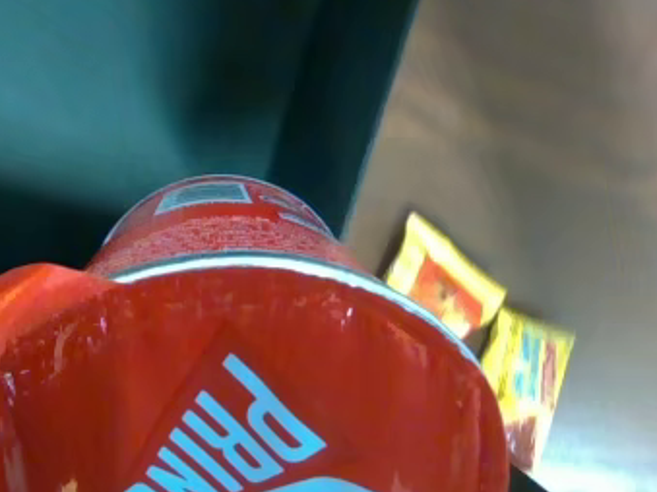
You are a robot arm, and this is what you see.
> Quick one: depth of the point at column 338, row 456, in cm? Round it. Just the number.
7
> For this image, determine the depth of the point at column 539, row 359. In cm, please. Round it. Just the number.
36
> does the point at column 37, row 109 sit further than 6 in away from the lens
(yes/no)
Yes.
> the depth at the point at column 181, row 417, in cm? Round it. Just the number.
7
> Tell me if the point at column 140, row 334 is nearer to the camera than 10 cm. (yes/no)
Yes.
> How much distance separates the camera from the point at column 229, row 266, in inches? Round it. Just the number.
3
